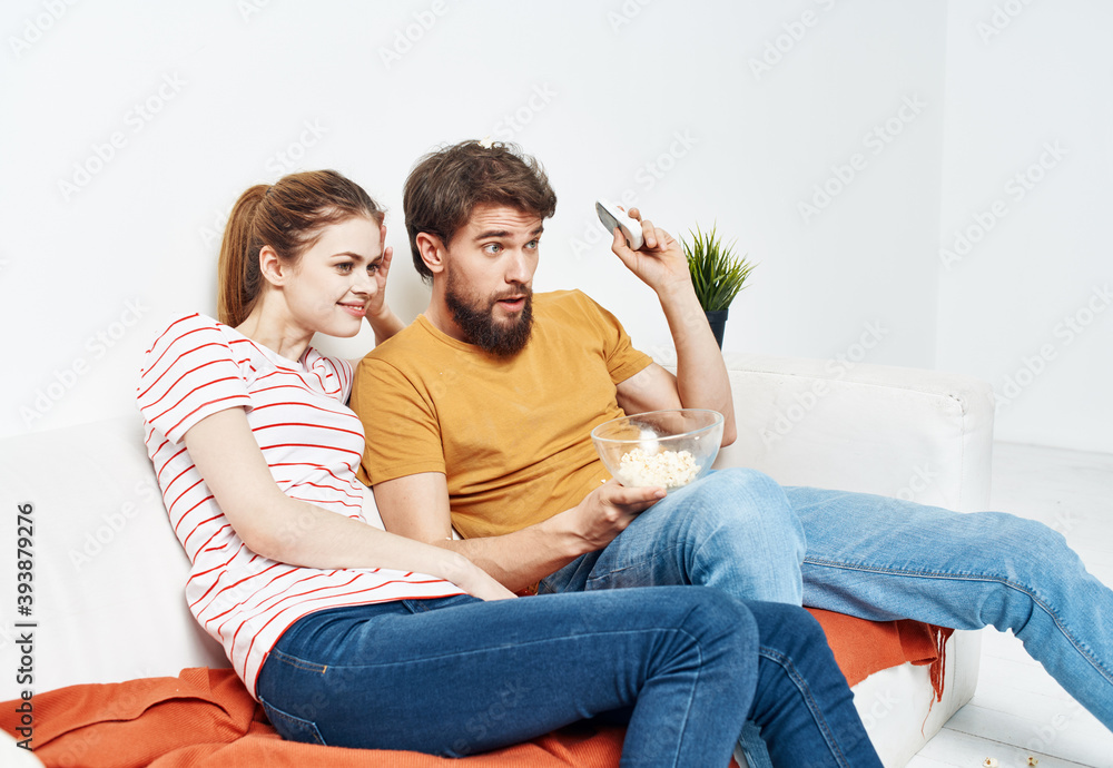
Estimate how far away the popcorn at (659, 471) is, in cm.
136.8
